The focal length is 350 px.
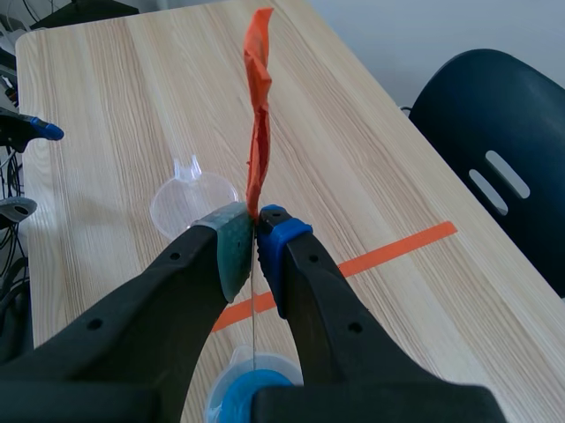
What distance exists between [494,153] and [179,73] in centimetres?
56.3

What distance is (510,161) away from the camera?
0.554 meters

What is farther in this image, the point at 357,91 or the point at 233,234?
the point at 357,91

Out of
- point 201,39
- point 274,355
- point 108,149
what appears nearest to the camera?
point 274,355

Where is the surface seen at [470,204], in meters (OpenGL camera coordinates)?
(0.270, 0.008, -0.507)

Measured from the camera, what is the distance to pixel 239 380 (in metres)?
0.338

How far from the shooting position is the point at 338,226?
47.6 centimetres

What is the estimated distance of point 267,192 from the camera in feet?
1.633

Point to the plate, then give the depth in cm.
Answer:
(191, 203), 43.9 cm

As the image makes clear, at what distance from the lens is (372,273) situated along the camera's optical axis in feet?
1.450

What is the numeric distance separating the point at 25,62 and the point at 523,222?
89.6cm

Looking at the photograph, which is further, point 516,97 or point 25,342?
point 516,97

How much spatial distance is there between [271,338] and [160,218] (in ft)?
0.609

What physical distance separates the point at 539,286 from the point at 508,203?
0.561 feet

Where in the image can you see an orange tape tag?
(259, 114)

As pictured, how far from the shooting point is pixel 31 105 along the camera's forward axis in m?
0.556

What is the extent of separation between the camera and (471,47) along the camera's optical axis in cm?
85.1

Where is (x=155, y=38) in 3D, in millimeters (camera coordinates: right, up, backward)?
(-257, 333, -663)

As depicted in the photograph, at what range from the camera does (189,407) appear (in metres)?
0.352
